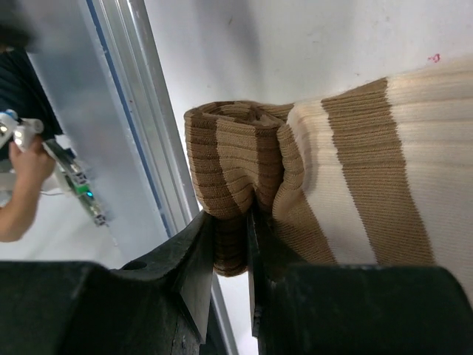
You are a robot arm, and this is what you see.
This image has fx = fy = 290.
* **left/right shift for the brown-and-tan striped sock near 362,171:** 45 mm to the right
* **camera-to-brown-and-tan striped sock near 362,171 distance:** 95 mm
